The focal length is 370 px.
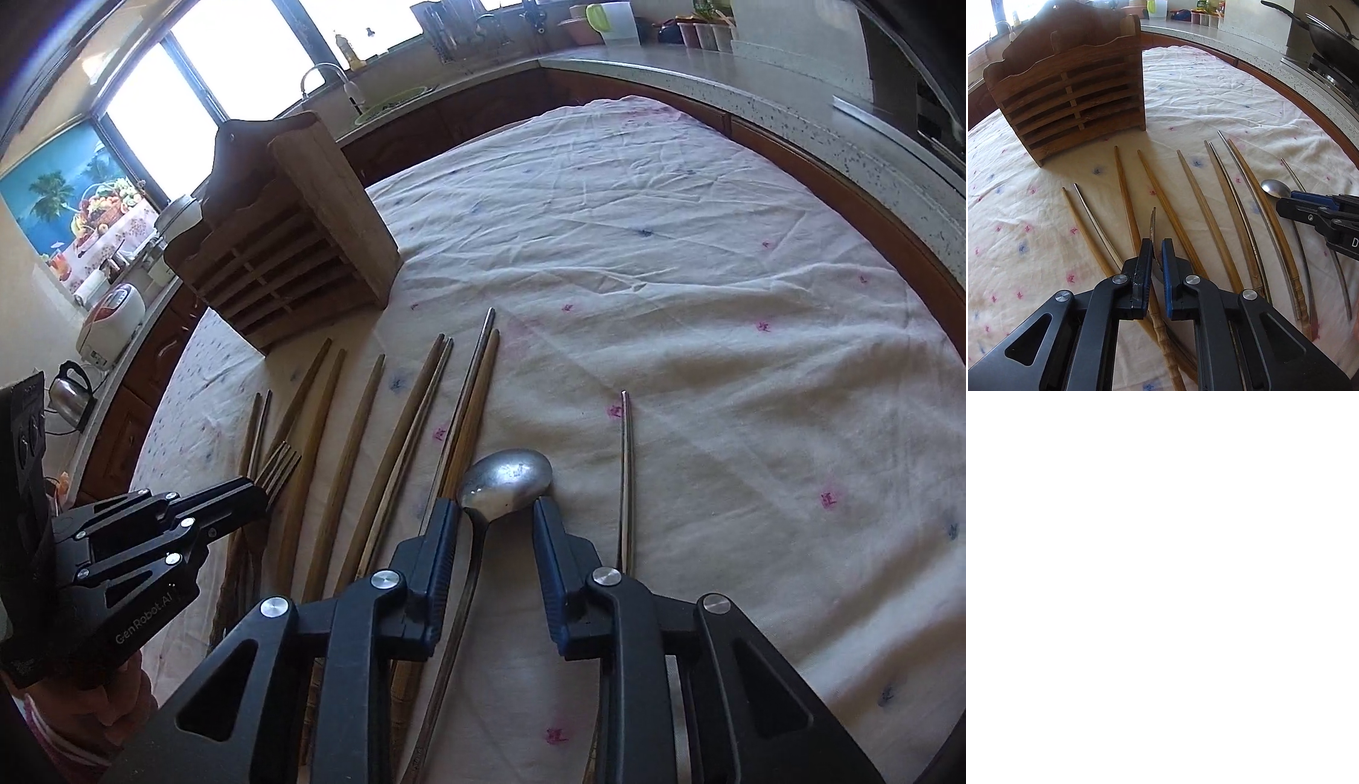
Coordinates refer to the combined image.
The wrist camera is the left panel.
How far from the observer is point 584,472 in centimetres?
12.9

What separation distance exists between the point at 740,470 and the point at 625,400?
2.04 inches

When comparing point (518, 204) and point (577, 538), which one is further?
point (518, 204)

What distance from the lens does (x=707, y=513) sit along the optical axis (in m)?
0.104

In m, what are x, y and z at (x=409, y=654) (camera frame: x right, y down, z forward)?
(-0.018, 0.052, 0.067)

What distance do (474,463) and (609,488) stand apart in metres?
0.054

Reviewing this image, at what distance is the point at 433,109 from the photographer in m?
0.862

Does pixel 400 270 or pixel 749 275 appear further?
pixel 400 270

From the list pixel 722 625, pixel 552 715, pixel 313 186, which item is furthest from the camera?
pixel 313 186

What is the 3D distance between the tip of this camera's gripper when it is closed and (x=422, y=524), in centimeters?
3.1

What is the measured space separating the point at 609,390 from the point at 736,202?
0.573ft

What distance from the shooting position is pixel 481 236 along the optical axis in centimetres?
24.1

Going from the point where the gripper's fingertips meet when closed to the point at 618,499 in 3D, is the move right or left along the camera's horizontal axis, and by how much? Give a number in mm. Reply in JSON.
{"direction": "right", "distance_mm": 42}

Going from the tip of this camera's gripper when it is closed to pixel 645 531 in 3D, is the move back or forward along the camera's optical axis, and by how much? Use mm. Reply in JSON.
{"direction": "back", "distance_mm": 20}

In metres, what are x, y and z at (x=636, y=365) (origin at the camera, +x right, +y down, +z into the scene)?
(0.059, -0.020, 0.143)

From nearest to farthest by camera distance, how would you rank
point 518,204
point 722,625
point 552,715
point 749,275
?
point 722,625
point 552,715
point 749,275
point 518,204

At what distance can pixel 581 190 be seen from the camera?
9.19 inches

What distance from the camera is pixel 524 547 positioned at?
0.122 m

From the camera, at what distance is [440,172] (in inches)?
14.06

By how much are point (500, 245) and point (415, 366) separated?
0.102 m

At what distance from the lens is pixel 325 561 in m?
0.146

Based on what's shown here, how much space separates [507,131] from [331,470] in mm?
443

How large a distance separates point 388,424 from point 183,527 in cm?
11.4

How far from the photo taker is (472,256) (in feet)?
0.754

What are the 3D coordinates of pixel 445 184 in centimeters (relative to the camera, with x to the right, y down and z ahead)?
(-4.8, -23.8, 33.1)

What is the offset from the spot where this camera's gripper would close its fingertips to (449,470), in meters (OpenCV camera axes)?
(-0.018, -0.014, 0.018)

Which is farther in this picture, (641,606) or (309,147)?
(309,147)
